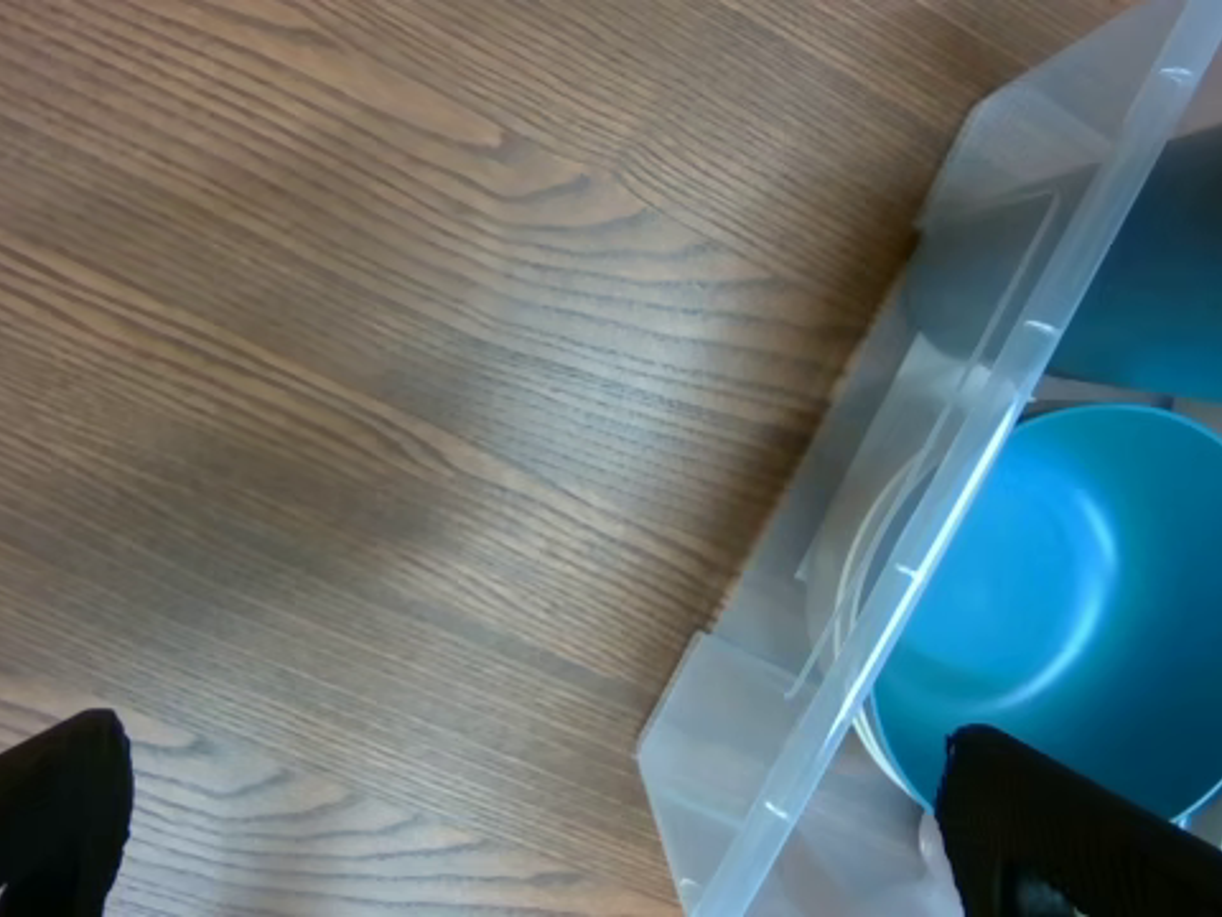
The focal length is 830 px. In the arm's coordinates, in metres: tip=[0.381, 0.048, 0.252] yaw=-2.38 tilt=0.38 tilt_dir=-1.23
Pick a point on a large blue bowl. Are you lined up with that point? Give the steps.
Large blue bowl: pixel (1103, 627)
Going straight down, the gripper lands at: (440, 474)
Offset right in the image ≈ 0.287 m
Offset up in the image ≈ -0.066 m
Image right, in the arm's axes = (cos(yaw), sin(yaw)) = (cos(-2.38), sin(-2.38)) = (-0.724, -0.690)
Image up, in the arm's axes = (-sin(yaw), cos(yaw)) = (0.690, -0.724)
Move = offset right × image right + offset up × image up = 0.287 × (-0.724, -0.690) + (-0.066) × (0.690, -0.724) = (-0.253, -0.150) m
Goal = tip + move = (0.381, 0.048) + (-0.253, -0.150) = (0.128, -0.102) m
Distance to move = √((-0.253)² + (-0.150)²) = 0.294 m
Lined up (within 0.02 m)? 0.294 ≥ 0.02, so no
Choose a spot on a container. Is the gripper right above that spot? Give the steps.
Container: pixel (785, 818)
Going straight down, the gripper lands at: (440, 474)
Offset right in the image ≈ 0.095 m
Offset up in the image ≈ -0.086 m
Image right, in the arm's axes = (cos(yaw), sin(yaw)) = (cos(-2.38), sin(-2.38)) = (-0.724, -0.690)
Image up, in the arm's axes = (-sin(yaw), cos(yaw)) = (0.690, -0.724)
Move = offset right × image right + offset up × image up = 0.095 × (-0.724, -0.690) + (-0.086) × (0.690, -0.724) = (-0.128, -0.003) m
Goal = tip + move = (0.381, 0.048) + (-0.128, -0.003) = (0.253, 0.045) m
Distance to move = √((-0.128)² + (-0.003)²) = 0.128 m
Lined up (within 0.02 m)? 0.128 ≥ 0.02, so no
